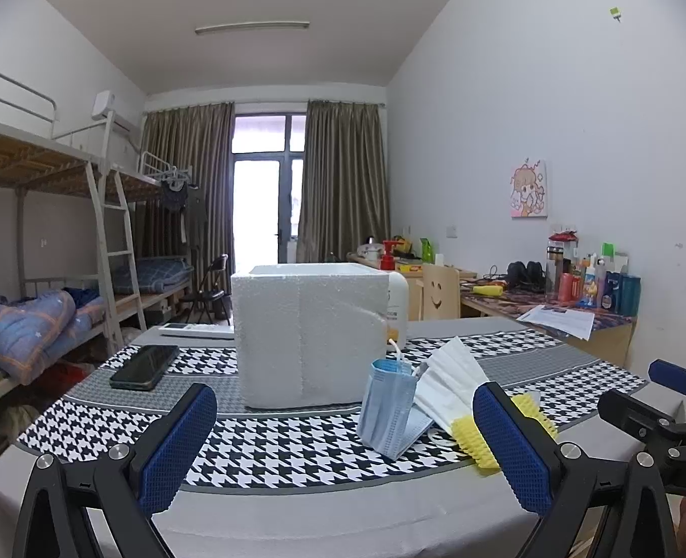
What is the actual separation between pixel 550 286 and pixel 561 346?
686mm

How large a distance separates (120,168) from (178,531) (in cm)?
236.7

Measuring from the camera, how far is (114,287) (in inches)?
99.38

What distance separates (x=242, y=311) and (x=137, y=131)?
4.370m

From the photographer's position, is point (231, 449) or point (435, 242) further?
point (435, 242)

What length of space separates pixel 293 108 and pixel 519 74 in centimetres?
310.0

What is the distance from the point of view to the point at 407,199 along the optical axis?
325.3 cm

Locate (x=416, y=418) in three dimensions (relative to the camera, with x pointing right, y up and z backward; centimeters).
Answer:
(8.0, -14.9, -30.4)

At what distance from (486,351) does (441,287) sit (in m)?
0.711

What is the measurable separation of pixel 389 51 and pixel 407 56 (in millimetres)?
221

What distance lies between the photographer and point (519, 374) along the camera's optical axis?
42.6cm

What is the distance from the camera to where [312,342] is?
1.111ft

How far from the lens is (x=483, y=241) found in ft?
6.151

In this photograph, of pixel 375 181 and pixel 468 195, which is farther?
pixel 375 181

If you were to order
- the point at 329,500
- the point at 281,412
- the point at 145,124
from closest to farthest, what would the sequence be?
the point at 329,500 → the point at 281,412 → the point at 145,124

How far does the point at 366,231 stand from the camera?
3.908 meters

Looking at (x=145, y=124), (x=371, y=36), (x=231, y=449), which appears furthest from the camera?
(x=145, y=124)

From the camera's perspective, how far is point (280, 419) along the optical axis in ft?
1.058

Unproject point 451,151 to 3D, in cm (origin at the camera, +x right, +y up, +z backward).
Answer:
(85.6, 101.9, -221.4)

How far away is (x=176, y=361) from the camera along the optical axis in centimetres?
45.9

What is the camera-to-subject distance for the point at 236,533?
0.519 feet

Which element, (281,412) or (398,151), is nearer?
(281,412)

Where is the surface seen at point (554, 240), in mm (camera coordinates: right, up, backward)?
(928, 182, -1134)
